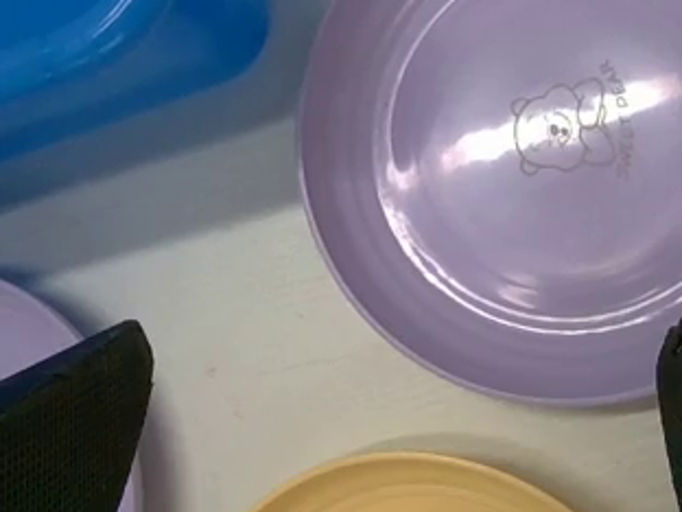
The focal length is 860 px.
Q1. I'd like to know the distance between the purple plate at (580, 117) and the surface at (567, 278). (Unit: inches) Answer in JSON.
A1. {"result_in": 2.4}

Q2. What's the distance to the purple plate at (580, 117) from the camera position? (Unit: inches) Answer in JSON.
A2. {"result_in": 12.4}

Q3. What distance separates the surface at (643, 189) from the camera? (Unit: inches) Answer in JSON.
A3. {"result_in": 12.0}

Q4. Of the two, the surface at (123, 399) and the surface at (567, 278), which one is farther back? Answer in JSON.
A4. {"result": "surface at (567, 278)"}

